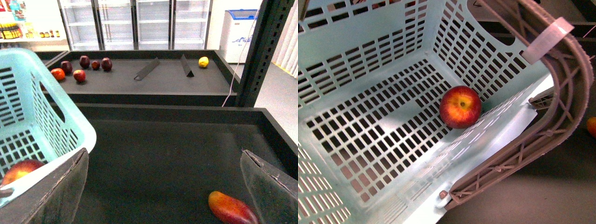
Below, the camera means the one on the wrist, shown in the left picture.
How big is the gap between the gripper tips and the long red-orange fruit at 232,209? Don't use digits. Forty-three centimetres
